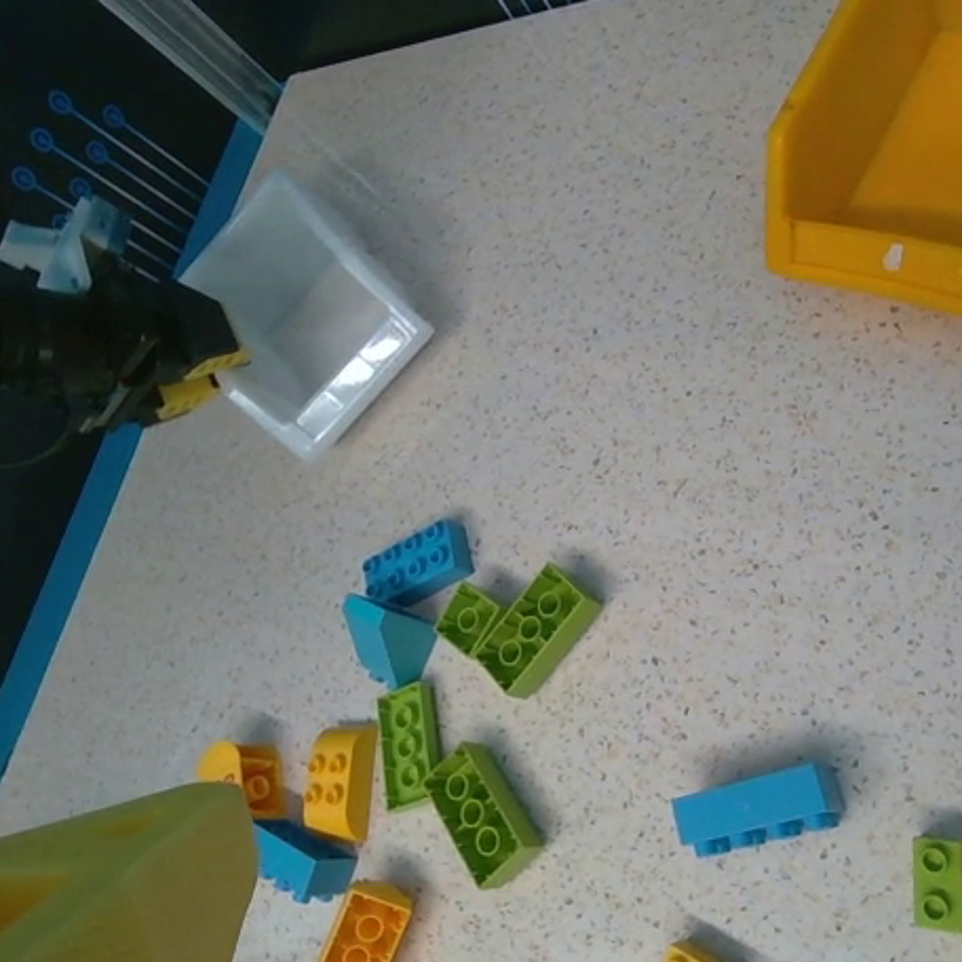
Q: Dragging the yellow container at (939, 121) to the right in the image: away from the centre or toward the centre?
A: away from the centre
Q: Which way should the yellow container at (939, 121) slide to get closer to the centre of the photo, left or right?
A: left
